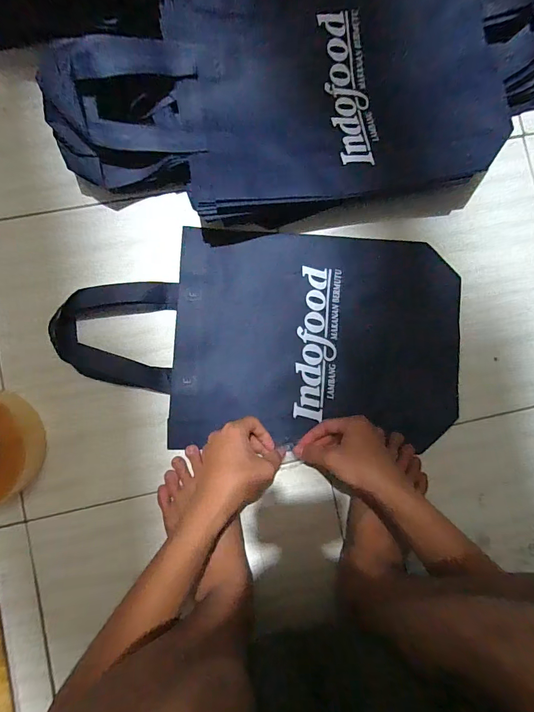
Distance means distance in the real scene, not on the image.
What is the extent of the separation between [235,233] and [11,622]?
579 millimetres

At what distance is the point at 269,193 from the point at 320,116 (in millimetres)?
144

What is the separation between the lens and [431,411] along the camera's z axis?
0.523m

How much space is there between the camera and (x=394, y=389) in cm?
52.6

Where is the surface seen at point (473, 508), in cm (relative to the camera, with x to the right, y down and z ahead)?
(28.5, 21.1, 51.7)

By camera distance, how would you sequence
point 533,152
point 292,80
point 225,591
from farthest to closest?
1. point 533,152
2. point 292,80
3. point 225,591

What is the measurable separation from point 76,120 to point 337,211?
33.3 centimetres

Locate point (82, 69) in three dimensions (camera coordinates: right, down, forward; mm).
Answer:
(-211, -328, 429)

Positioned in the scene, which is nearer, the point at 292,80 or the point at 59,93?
the point at 59,93

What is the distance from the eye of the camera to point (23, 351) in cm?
49.3

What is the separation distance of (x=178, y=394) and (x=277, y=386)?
0.133 metres

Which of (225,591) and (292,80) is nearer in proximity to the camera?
(225,591)

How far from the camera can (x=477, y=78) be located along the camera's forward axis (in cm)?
50.6

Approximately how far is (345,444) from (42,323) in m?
0.418

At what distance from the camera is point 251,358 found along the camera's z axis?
517mm

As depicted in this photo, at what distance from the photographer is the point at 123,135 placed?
0.451m

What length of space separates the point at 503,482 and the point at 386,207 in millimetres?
420

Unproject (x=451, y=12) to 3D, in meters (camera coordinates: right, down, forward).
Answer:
(0.249, -0.465, 0.507)

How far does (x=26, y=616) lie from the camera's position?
0.475 meters

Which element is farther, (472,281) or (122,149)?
(472,281)

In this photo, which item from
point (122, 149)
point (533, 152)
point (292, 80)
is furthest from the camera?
point (533, 152)

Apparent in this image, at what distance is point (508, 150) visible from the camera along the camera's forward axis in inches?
22.35

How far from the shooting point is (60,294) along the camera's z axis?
19.60 inches
